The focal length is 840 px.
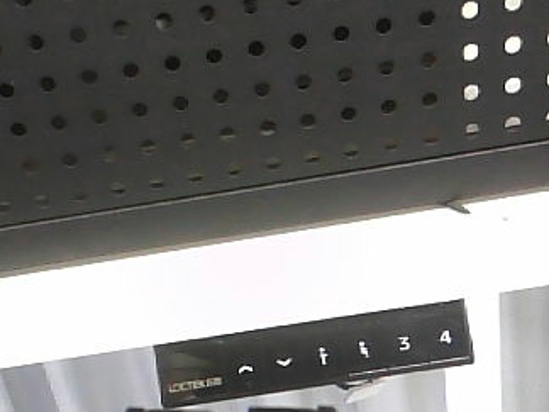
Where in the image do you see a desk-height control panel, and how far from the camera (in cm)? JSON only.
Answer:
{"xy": [317, 360], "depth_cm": 34.2}

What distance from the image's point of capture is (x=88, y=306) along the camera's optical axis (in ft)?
1.128

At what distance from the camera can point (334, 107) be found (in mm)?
330

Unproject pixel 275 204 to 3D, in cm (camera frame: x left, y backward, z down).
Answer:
(0.0, -34.8, -0.1)

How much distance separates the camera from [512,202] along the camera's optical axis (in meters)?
0.349

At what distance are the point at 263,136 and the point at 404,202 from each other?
0.218ft

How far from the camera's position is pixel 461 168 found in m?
0.345

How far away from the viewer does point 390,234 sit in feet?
1.133

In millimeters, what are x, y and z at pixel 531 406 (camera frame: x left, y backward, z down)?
(-392, -1300, 308)

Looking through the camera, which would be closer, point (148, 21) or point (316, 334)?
point (148, 21)

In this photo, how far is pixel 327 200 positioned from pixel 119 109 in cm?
9.3

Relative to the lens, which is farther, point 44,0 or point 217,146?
point 217,146

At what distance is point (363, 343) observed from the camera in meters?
0.341

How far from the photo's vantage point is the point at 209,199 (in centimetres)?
34.3

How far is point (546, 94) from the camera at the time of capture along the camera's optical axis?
33.3 centimetres

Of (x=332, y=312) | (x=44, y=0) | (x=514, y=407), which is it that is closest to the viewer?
(x=44, y=0)

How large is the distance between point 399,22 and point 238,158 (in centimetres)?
8.0

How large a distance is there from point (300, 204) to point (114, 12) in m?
0.107
